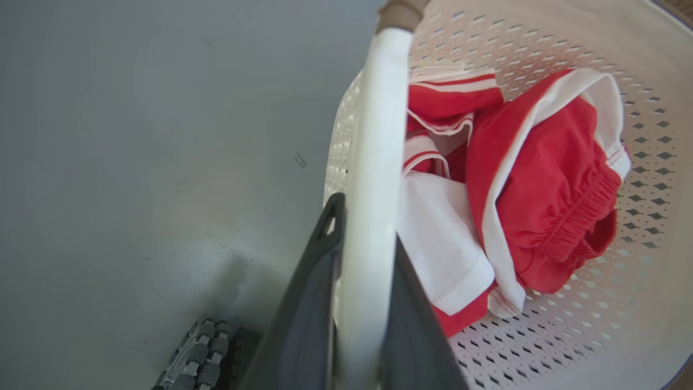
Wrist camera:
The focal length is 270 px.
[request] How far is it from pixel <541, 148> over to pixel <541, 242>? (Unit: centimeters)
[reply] 5.8 cm
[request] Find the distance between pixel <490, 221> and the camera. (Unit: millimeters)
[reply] 146 mm
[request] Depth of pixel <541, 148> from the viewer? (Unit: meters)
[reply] 0.139 m
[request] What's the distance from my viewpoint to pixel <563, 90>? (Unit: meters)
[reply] 0.131 m
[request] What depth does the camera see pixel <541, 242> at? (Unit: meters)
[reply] 0.155 m
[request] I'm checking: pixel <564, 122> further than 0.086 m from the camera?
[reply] Yes
